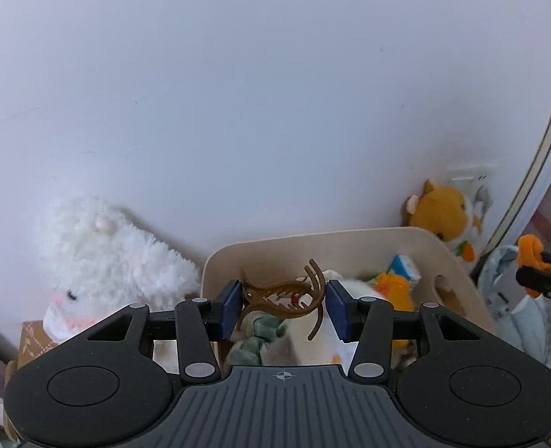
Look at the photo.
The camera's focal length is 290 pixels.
Q: Depth of point <396, 116> from the viewer? (Unit: cm) Reply in plain English.
A: The camera is 32.8cm from point <396, 116>.
Q: Less than 10cm from the camera: is that where point <170, 130> is? (yes/no)
A: no
Q: How far apart, point to point, are the beige bin at <435, 243> and point <466, 87>? (Unit: cm) Reply in plain English.
A: I get 24.6cm.
Q: Please determine how far apart point <80, 131> and point <396, 116> are. (Unit: cm) Reply in plain English.
A: Just about 36.0cm.
Q: At what distance from the camera does the beige bin at <435, 243> appear? (Unit: cm) Reply in plain English.
A: Close to 35.9cm.
Q: Camera distance of point <210, 40>? (Unit: cm) Reply in plain English.
A: Roughly 22.1cm from the viewpoint.
Q: For this image, determine the depth of point <195, 193>. (Unit: cm) Reply in plain English.
A: I'd say 31.4cm.
Q: Which of these two is further from the camera: point <466, 87>, point <80, 131>? Reply in plain English.
A: Point <466, 87> is the farther one.
